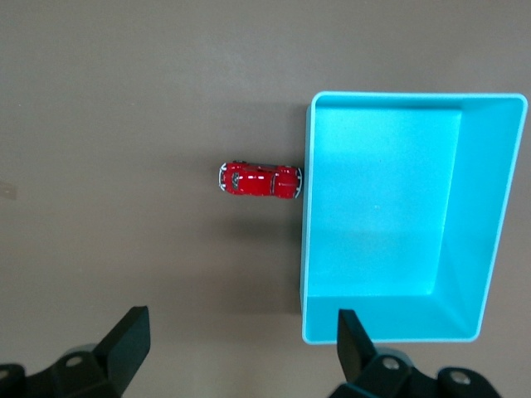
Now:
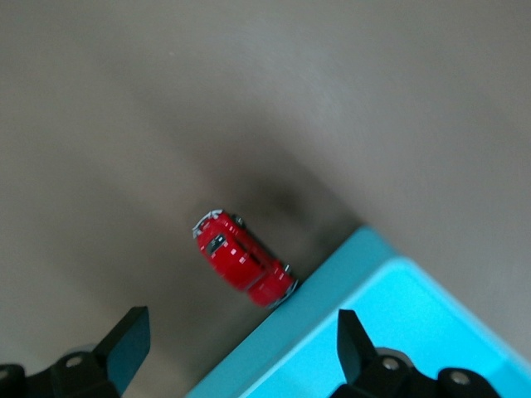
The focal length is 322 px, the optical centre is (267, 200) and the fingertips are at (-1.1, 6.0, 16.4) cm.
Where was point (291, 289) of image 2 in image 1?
[299, 174]
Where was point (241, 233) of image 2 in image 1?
[246, 165]
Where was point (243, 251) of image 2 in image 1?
[253, 172]
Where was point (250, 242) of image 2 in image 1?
[254, 166]
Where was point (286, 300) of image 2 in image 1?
[303, 182]
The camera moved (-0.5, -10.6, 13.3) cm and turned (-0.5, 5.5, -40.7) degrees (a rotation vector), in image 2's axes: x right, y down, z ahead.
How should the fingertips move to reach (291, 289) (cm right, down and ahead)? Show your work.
In image 1: (299, 174)
Lens distortion: small
With the camera's turn undone = (299, 174) rotated by (0.5, -5.5, 40.7) degrees = (281, 188)
Shift in y = 188 − 289 = -101 px
Pixels from centre = 188 − 200 = -12 px
Depth = (focal length × move down − pixels from centre × move ahead) ÷ shift = (322 × (-10.6) − (-12) × 13.3) ÷ (-101) = (-3413.2 − (-159.6)) ÷ (-101) = -3253.6 ÷ (-101) = 32.2 cm
Right of the camera = (x − centre x) × depth ÷ focal length = (291 − 267) × 32.2 ÷ 322 = 2.4 cm
Down from the camera = (y − centre y) × depth ÷ focal length = (289 − 200) × 32.2 ÷ 322 = 8.9 cm
Offset = (right, down, depth) − fingertips = (2.4, 8.9, 32.2) − (-1.1, 6.0, 16.4) = (3.5, 2.9, 15.8) cm
Between the fingers? no
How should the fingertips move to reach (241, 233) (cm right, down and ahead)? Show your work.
In image 1: (246, 165)
Lens distortion: small
With the camera's turn undone = (246, 165) rotated by (0.5, -5.5, 40.7) degrees = (246, 146)
Shift in y = 146 − 233 = -87 px
Pixels from centre = 146 − 200 = -54 px
Depth = (focal length × move down − pixels from centre × move ahead) ÷ shift = (322 × (-10.6) − (-54) × 13.3) ÷ (-87) = (-3413.2 − (-718.2)) ÷ (-87) = -2695 ÷ (-87) = 31.0 cm
Right of the camera = (x − centre x) × depth ÷ focal length = (241 − 267) × 31.0 ÷ 322 = -2.5 cm
Down from the camera = (y − centre y) × depth ÷ focal length = (233 − 200) × 31.0 ÷ 322 = 3.2 cm
Offset = (right, down, depth) − fingertips = (-2.5, 3.2, 31.0) − (-1.1, 6.0, 16.4) = (-1.4, -2.8, 14.6) cm
Between the fingers? no
